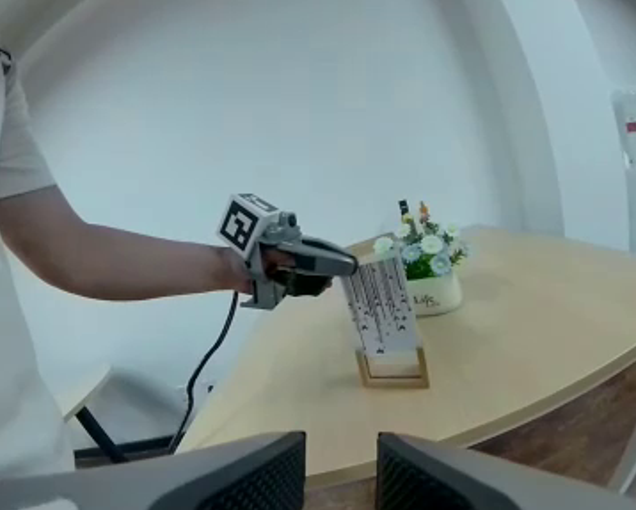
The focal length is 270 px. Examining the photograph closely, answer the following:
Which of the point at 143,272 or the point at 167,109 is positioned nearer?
the point at 143,272

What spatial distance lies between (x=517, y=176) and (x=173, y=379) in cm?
205.2

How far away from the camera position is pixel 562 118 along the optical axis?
81.5 centimetres

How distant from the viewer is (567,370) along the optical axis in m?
0.227

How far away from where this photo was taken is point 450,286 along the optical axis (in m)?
0.473

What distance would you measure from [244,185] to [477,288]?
96.7cm

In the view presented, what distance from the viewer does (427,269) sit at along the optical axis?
0.470m

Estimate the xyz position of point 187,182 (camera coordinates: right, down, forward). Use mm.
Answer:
(-569, -330, 1138)

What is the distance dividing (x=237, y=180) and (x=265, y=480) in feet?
3.872

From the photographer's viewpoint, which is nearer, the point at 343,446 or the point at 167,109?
the point at 343,446

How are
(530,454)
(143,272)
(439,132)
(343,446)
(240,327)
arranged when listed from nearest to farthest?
(343,446), (143,272), (530,454), (439,132), (240,327)

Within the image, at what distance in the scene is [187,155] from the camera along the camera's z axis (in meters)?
1.122

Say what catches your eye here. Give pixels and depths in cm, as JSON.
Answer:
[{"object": "stand", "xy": [395, 382], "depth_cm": 32.5}]

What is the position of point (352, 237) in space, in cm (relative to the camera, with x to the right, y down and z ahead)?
(14.8, -7.8, 115.8)

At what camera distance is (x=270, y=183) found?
3.723ft

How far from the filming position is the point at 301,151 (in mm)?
1116

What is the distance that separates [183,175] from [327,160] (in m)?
0.624

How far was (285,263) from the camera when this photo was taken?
35.1cm
